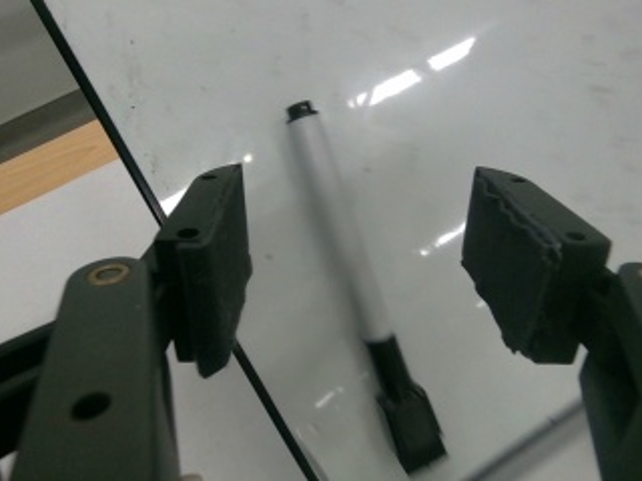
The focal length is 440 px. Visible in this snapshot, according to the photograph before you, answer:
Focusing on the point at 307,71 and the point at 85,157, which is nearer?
the point at 307,71

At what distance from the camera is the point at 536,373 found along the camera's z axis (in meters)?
0.154

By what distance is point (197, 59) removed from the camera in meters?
0.132

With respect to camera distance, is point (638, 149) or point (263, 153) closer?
point (263, 153)

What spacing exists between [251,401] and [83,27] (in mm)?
167

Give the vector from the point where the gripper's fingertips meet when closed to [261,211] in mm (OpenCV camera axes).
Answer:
(-26, -4, 28)

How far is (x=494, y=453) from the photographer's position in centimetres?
15.1

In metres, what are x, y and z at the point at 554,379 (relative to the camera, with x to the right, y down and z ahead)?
(0.085, 0.051, 0.155)

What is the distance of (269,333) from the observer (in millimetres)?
137

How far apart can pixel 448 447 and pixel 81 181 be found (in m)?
0.305

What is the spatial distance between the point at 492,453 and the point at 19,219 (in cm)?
33.0

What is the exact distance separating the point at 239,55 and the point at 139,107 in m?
0.034

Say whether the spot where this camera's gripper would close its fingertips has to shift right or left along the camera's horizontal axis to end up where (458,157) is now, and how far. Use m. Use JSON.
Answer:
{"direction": "right", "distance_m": 0.039}

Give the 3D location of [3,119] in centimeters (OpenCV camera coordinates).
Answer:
(-89.5, -34.2, 123.8)

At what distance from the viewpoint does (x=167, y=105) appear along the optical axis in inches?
5.13

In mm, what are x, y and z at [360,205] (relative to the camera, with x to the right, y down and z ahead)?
(13, -11, 141)

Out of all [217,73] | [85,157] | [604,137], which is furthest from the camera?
[85,157]

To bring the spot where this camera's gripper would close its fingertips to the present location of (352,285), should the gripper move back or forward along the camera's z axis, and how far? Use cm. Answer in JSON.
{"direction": "forward", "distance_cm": 3.4}

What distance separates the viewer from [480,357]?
0.150 metres

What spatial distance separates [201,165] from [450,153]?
0.081 meters

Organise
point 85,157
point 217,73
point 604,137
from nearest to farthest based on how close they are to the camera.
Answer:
point 217,73 → point 604,137 → point 85,157

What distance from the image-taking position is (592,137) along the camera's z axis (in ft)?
0.511

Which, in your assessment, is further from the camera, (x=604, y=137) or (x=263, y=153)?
(x=604, y=137)

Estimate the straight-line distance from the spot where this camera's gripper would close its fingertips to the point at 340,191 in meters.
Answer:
0.034

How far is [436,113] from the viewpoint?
0.145 metres

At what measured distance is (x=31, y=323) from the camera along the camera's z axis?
0.857 feet

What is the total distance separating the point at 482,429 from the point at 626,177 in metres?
0.107
